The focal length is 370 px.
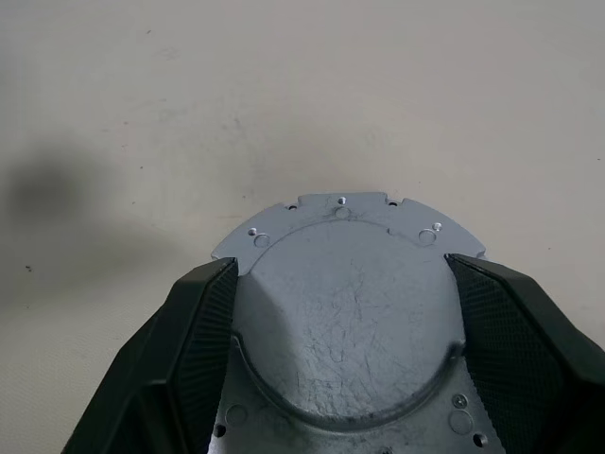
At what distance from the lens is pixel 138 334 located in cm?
6.5

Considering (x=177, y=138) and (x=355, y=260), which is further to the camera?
(x=177, y=138)

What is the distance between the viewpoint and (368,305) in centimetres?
9.2

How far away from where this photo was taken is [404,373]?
8.1 centimetres

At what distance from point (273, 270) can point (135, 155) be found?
0.408 feet

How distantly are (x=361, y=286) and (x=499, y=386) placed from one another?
36 millimetres

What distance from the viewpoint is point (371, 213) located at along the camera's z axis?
0.370ft

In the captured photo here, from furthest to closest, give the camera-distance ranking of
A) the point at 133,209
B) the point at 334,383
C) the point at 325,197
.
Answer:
the point at 133,209 → the point at 325,197 → the point at 334,383

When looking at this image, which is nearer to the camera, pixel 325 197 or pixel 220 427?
pixel 220 427

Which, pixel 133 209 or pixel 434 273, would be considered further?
pixel 133 209

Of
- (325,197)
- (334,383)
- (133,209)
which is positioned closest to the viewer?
(334,383)

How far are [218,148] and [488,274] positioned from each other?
0.144m

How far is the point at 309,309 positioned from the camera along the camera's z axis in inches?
3.63

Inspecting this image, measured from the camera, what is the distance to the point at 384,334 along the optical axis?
0.285ft

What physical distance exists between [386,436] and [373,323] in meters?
0.024

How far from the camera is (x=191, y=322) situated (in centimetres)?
6.6

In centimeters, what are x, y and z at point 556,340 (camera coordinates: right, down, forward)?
(4.3, 1.9, 6.1)

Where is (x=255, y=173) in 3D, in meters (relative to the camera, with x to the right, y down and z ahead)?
(-0.020, -0.025, 0.179)

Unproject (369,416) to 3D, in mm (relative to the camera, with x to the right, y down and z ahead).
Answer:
(15, 40, 77)

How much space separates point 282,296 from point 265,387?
22 mm

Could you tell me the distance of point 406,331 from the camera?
8.7cm

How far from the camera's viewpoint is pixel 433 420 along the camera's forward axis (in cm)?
7.8

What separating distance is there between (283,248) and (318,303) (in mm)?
20
